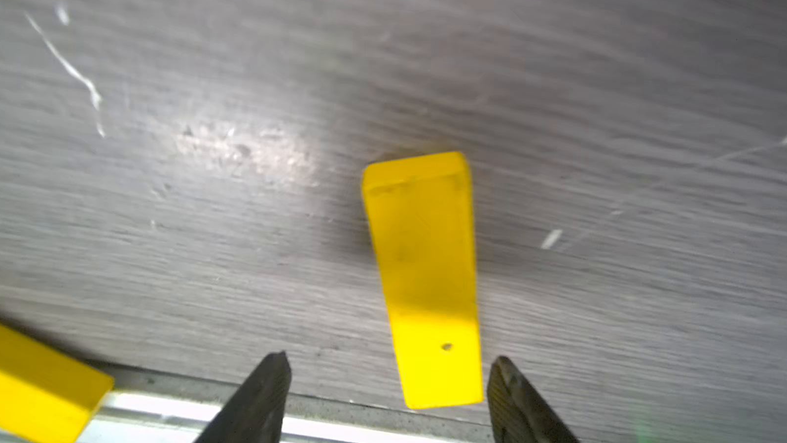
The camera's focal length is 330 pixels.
tcp to the yellow bar at (x=423, y=274) along the approach axis, how far
Give it in millimetres.
Answer: Roughly 14 millimeters ahead of the tips.
Which horizontal and vertical shift centers the end effector on the yellow bar at (x=423, y=274) in millimetres?
Answer: Shift 6 millimeters right and 21 millimeters up.
